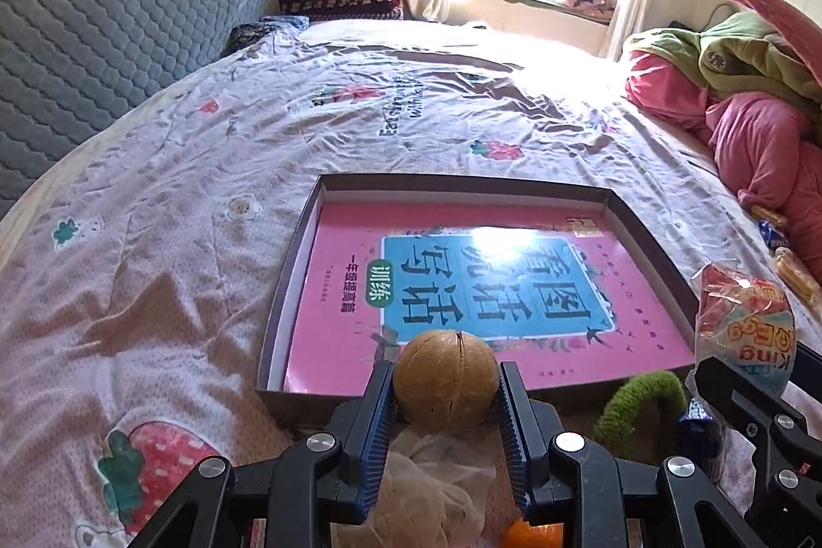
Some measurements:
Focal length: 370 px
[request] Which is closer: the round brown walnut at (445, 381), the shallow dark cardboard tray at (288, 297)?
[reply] the round brown walnut
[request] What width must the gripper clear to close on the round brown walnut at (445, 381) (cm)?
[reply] 3 cm
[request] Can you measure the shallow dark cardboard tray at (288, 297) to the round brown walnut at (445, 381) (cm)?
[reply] 17 cm
